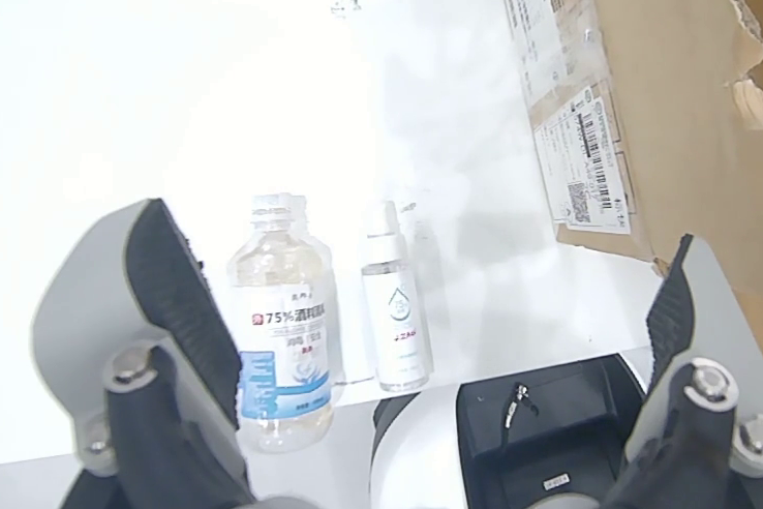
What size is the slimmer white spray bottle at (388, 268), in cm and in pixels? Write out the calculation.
True span ~ 14.6 cm
Edge pixels: (378, 202), (408, 392)
Span in the image = sqrt((408 - 378)**2 + (392 - 202)**2) = 192 px
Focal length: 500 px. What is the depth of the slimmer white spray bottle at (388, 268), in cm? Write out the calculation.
Depth = focal length * true span / span in the image = 500 * 14.6 / 192 = 38.0 cm
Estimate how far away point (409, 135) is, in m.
0.398
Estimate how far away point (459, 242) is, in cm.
40.1
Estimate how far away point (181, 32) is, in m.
0.386
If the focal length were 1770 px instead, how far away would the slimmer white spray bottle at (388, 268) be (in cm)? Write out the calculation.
Depth = focal length * true span / span in the image = 1770 * 14.6 / 192 = 134.6 cm
